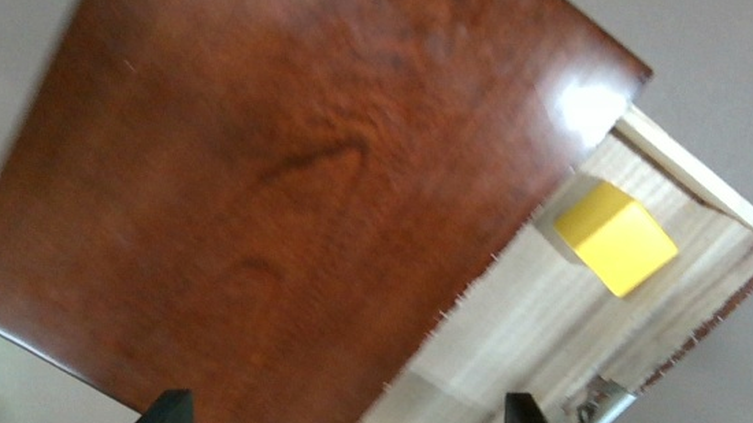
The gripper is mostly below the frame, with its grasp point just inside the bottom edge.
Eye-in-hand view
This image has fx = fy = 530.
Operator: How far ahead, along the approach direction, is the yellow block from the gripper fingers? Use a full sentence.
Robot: The yellow block lies ahead of the gripper tips, along the gripper axis, by 0.173 m.
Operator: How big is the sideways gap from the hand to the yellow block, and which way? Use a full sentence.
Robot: The lateral move that lines the hand up with the yellow block is 0.151 m right.
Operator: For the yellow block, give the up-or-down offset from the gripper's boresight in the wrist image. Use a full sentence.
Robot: In the gripper's frame, the yellow block sits relative to its pointing line, up or down, at 0.042 m up.
